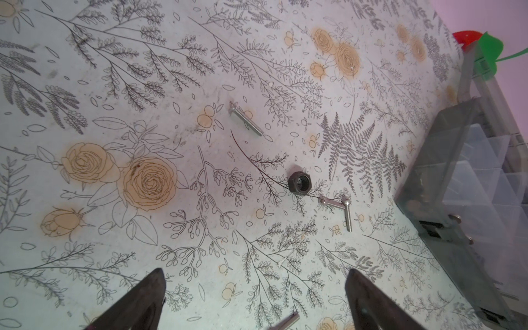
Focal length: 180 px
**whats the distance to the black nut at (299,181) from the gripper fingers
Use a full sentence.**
Measured from the fingertips, the black nut at (299,181) is 11.3 cm away.

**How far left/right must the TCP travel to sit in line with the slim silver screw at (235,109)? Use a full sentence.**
Seen from the wrist camera, the slim silver screw at (235,109) is offset from the fingertips by 2.0 cm left.

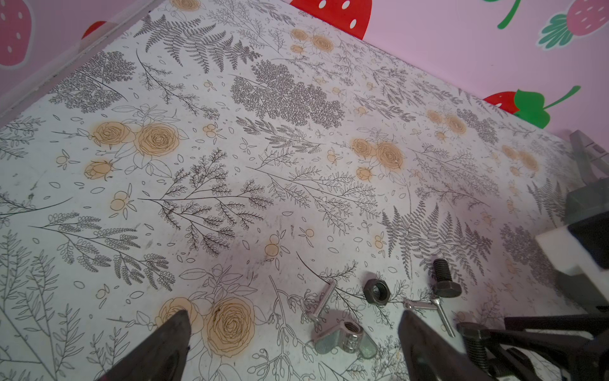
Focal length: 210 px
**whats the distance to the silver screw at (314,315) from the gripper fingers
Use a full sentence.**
Measured from the fingertips, the silver screw at (314,315) is 9.6 cm away.

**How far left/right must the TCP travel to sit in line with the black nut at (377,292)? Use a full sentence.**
Seen from the wrist camera, the black nut at (377,292) is offset from the fingertips by 7.7 cm right.

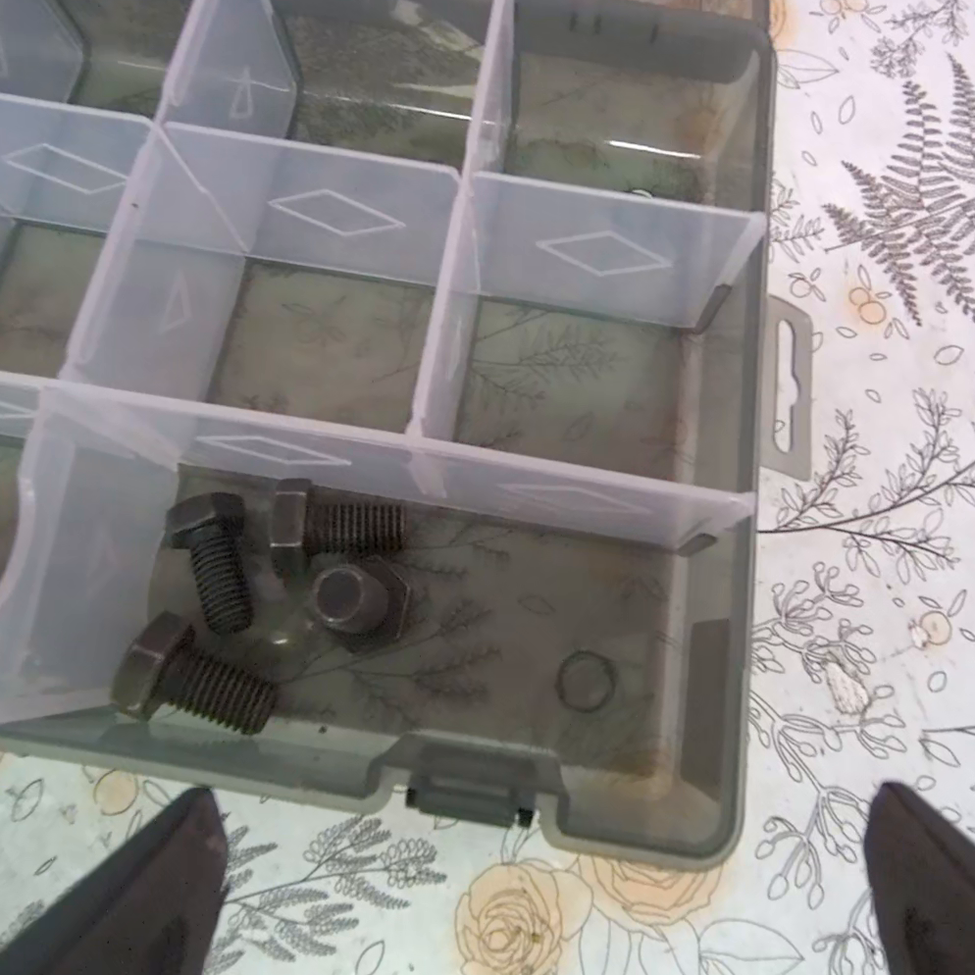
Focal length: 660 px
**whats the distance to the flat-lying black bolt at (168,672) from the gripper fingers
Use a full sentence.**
Measured from the fingertips, the flat-lying black bolt at (168,672) is 11.0 cm away.

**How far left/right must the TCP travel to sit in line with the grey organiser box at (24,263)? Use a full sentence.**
Seen from the wrist camera, the grey organiser box at (24,263) is offset from the fingertips by 16.5 cm left.

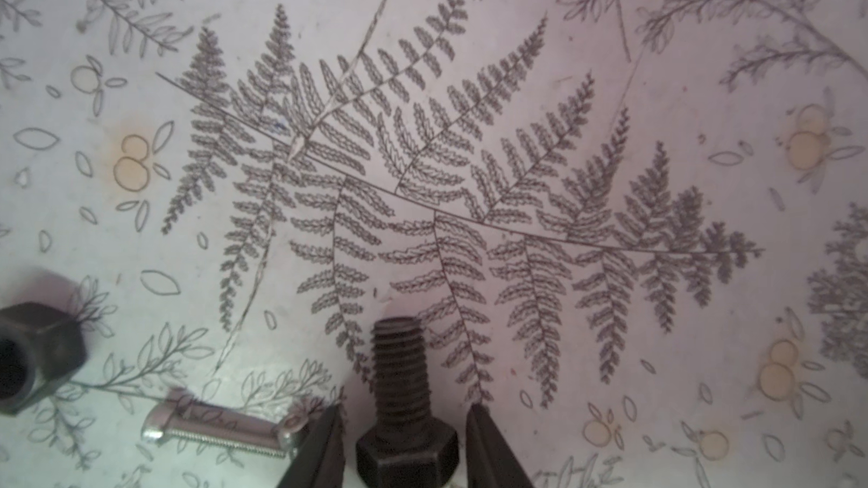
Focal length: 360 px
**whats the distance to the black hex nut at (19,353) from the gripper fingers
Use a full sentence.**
Measured from the fingertips, the black hex nut at (19,353) is 9.9 cm away.

